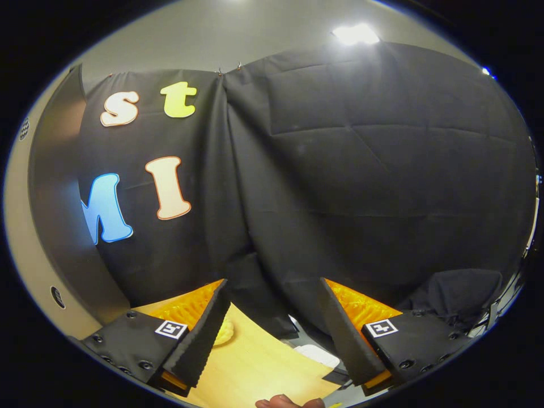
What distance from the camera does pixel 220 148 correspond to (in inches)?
31.91

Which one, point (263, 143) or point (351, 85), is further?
point (263, 143)

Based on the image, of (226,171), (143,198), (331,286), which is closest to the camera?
(331,286)

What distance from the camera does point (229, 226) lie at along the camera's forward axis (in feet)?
2.74

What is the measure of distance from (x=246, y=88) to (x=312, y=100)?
372mm

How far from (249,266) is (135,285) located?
58.1 cm

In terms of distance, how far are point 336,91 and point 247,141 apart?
1.521 feet

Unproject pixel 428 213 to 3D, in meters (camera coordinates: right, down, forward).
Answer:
(0.551, 0.035, 0.459)

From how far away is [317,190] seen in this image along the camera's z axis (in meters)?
0.67

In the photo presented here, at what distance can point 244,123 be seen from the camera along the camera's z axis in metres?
0.78

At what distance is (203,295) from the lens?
11.1cm

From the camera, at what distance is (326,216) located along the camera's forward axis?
67.2 centimetres

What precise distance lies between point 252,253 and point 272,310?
457mm

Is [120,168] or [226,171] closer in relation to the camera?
[120,168]

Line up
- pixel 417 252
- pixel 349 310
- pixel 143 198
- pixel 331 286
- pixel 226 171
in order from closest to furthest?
pixel 349 310
pixel 331 286
pixel 417 252
pixel 143 198
pixel 226 171

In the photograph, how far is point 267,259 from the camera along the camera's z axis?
784mm

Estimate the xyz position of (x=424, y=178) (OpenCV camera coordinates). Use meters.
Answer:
(0.524, -0.105, 0.453)

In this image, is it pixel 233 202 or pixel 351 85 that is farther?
pixel 233 202

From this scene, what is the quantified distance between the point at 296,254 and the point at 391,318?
2.306ft

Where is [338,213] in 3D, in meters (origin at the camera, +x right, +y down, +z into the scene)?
(0.248, 0.039, 0.647)

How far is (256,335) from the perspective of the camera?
43.0 cm

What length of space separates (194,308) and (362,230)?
64.8cm

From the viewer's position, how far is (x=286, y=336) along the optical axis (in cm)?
93.9
